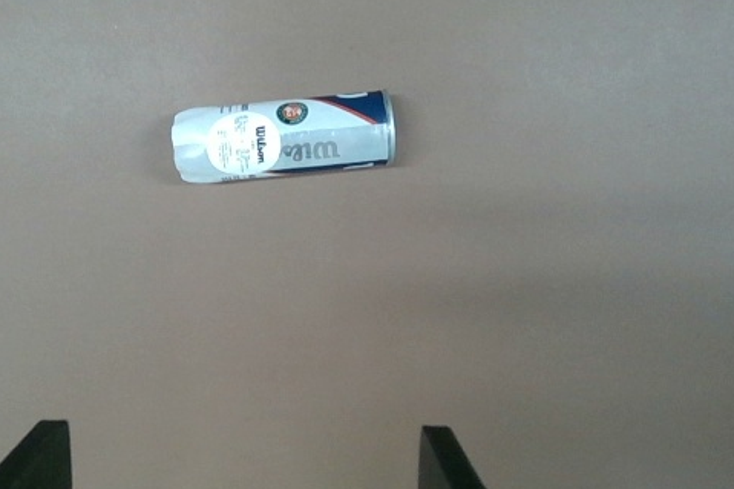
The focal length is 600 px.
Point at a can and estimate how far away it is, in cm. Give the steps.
Pixel: (287, 137)
Opposite edges: (174, 148), (394, 127)
Span in pixels = sqrt((394 - 174)^2 + (148 - 127)^2) = 221 px
Actual span: about 21.0 cm
Depth = focal length * actual span / span in pixels = 600 * 21.0 / 221 = 57.0 cm
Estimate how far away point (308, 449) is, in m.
0.696
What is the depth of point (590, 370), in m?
0.672
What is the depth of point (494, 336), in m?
0.667
